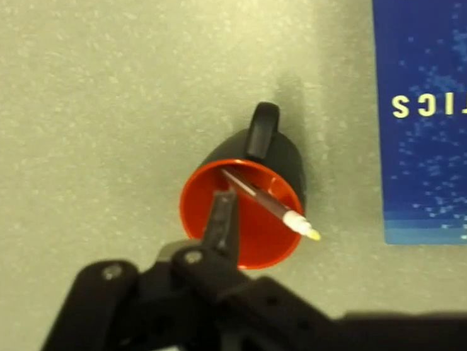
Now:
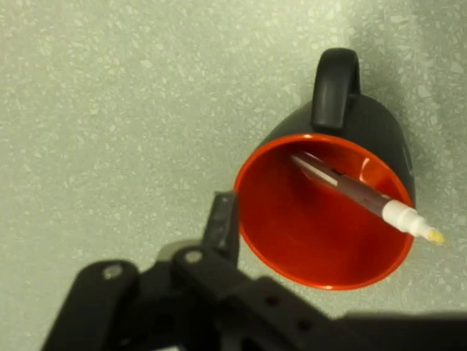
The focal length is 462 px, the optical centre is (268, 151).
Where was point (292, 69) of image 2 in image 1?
[230, 104]
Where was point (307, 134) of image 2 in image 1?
[241, 160]
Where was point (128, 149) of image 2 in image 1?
[82, 144]
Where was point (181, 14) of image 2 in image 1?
[150, 49]
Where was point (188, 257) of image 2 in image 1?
on the gripper
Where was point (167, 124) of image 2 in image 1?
[122, 129]
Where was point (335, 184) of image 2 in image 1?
[254, 195]
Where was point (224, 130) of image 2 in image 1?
[169, 141]
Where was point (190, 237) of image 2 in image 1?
[123, 222]
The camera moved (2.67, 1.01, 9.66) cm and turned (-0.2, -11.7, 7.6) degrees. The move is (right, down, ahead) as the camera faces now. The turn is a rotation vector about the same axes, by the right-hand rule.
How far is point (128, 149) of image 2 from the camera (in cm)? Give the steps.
In image 1: (82, 144)
Lens distortion: small
Corrected for the turn = (82, 144) rotated by (0.2, 11.7, -7.6) degrees = (185, 160)
Shift in x = 185 - 128 = 57 px
Pixels from centre = 185 - 268 = -83 px
Depth = (focal length * move right - pixels from centre * move ahead) / shift = (462 * 2.67 - (-83) * 9.66) / 57 = (1233.54 - (-801.78)) / 57 = 2035.32 / 57 = 35.7 cm
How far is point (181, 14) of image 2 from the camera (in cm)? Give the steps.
In image 1: (150, 49)
Lens distortion: small
Corrected for the turn = (150, 49) rotated by (0.2, 11.7, -7.6) degrees = (234, 61)
Shift in x = 234 - 181 = 53 px
Pixels from centre = 234 - 268 = -34 px
Depth = (focal length * move right - pixels from centre * move ahead) / shift = (462 * 2.67 - (-34) * 9.66) / 53 = (1233.54 - (-328.44)) / 53 = 1561.98 / 53 = 29.5 cm
